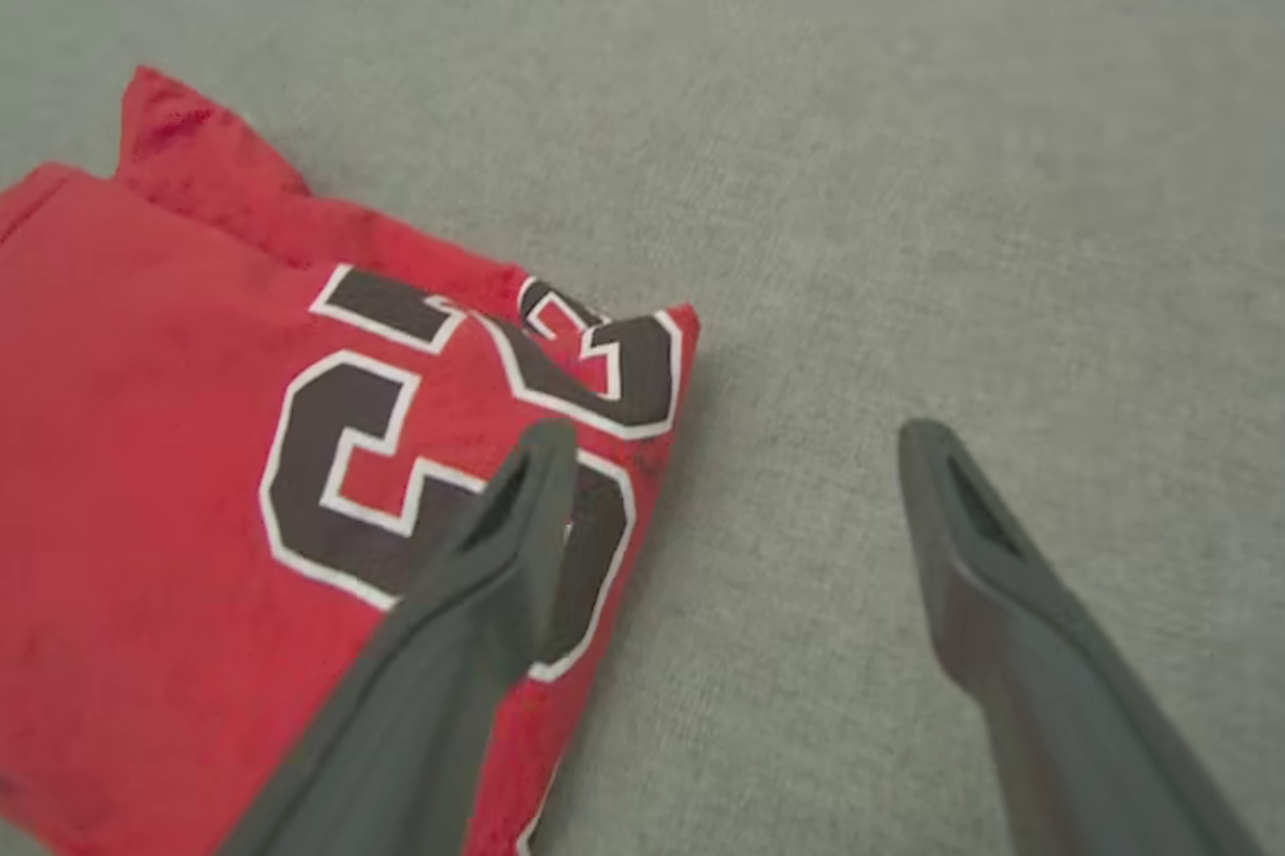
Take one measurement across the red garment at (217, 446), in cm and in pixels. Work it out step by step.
Actual span ≈ 16.8 cm
Opposite edges: (44, 841), (326, 200)
Span in the image = √((326 − 44)² + (841 − 200)²) = 700 px
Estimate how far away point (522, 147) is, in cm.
26.5
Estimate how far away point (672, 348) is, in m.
0.18
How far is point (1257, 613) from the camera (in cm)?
17.2
